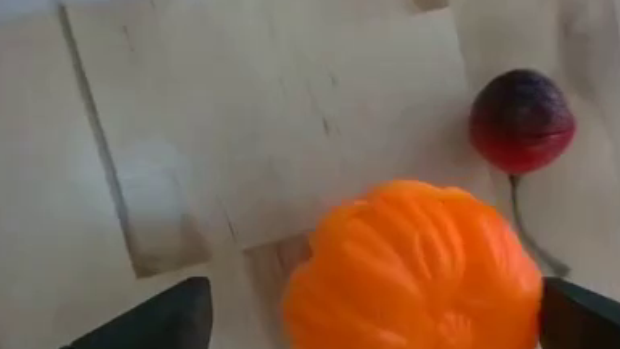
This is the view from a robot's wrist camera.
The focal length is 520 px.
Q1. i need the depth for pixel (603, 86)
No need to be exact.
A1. 13 cm from the camera.

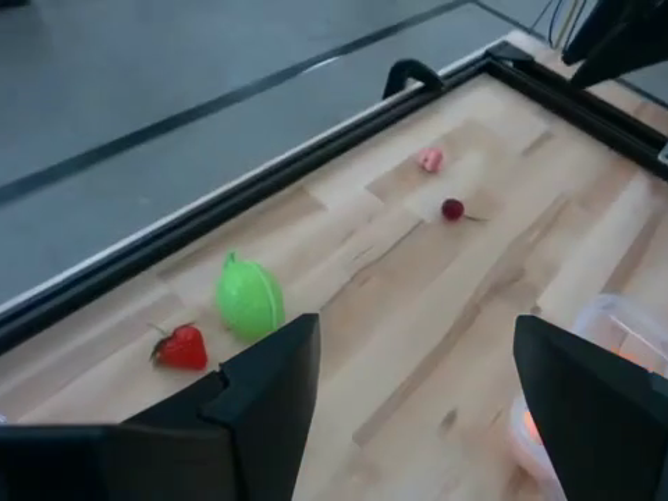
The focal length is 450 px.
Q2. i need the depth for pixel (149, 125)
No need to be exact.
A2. 178 cm from the camera.

